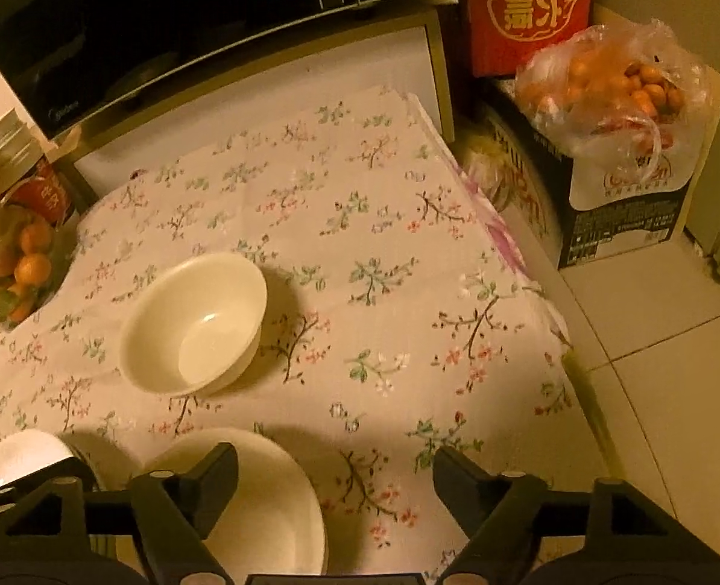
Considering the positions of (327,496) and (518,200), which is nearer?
(327,496)

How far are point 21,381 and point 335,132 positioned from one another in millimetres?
420

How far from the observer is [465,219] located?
13.18 inches

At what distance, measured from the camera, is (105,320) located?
36.5cm

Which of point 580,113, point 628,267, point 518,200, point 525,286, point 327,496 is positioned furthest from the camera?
point 518,200

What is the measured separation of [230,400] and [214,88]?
0.376 metres

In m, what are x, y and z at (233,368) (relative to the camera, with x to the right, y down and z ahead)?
(-0.077, 0.045, 0.260)

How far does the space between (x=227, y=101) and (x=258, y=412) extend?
38.4 cm

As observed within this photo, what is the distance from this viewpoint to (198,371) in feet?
1.008

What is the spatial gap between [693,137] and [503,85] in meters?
0.311

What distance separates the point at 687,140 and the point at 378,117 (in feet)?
1.400

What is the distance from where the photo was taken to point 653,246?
2.163 ft

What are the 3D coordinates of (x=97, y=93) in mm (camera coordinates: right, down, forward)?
(-277, -225, 389)

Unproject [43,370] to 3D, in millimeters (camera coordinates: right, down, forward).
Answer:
(-301, 66, 345)

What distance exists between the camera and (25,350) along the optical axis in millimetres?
361

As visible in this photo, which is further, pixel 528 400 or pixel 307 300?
pixel 307 300

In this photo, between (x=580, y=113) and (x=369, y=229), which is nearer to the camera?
(x=369, y=229)

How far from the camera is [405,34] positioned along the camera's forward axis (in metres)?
0.475

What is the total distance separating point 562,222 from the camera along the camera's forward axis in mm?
603

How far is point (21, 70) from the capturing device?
1.082 ft

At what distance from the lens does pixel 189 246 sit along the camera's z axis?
1.319 feet

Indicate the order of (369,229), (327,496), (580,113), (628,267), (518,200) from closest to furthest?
(327,496) → (369,229) → (580,113) → (628,267) → (518,200)

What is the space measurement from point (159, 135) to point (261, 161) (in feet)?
0.514
